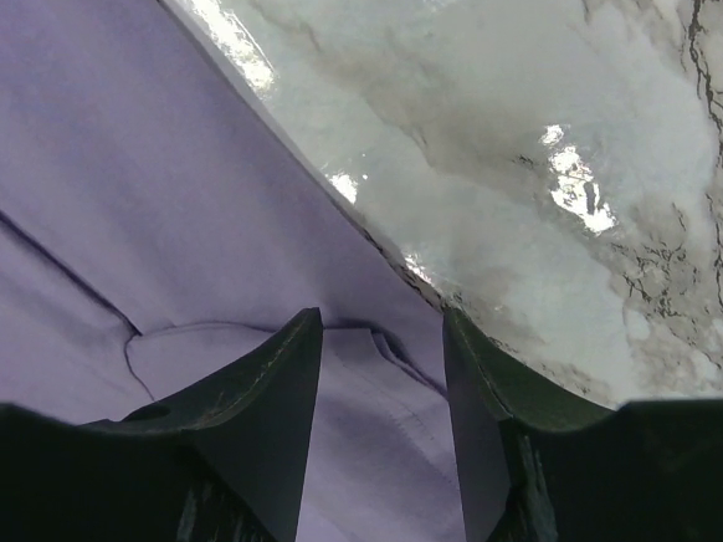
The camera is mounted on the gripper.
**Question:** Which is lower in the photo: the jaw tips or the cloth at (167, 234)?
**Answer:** the jaw tips

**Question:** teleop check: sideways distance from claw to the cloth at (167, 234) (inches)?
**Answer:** left 2.9 inches

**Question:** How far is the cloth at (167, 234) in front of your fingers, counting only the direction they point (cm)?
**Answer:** ~3.3 centimetres

